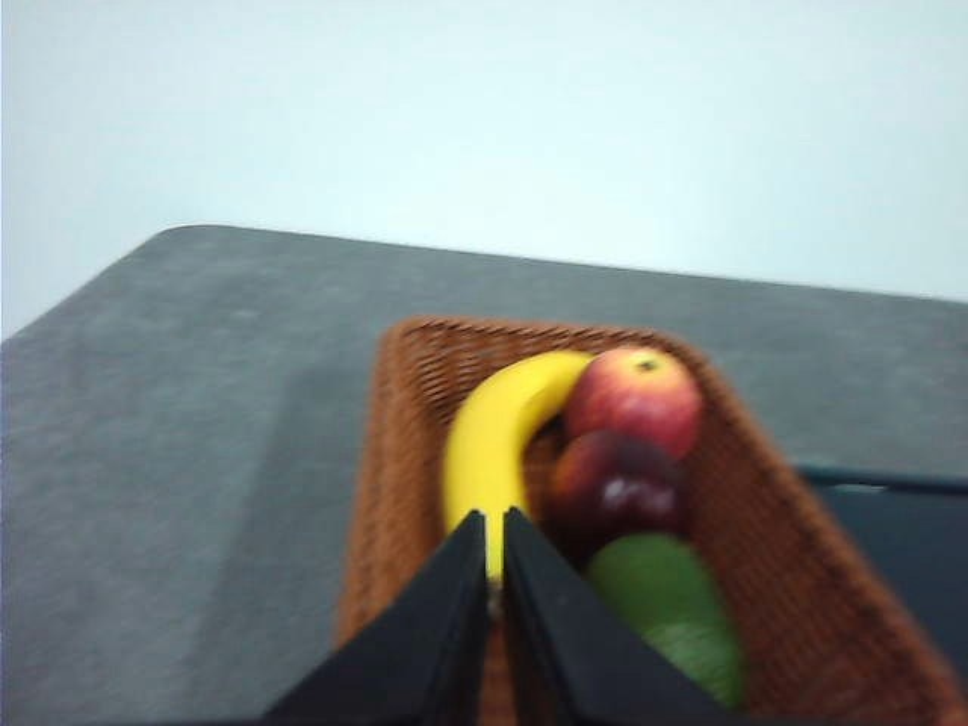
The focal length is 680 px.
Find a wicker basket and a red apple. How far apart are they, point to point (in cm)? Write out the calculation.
Wicker basket: at (835, 651), depth ≈ 26.0 cm
Red apple: at (637, 392), depth ≈ 34.2 cm
Offset in the image plane ≈ 11.0 cm
Depth offset = 34.2 − 26.0 = 8.2 cm
Straight-line distance = √(offset in the image plane² + depth offset²) = √(11.0² + 8.2²) = 13.7 cm
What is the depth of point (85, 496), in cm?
32.8
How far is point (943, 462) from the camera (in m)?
0.46
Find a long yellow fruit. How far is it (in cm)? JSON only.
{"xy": [508, 407], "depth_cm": 35.4}
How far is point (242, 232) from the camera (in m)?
0.69
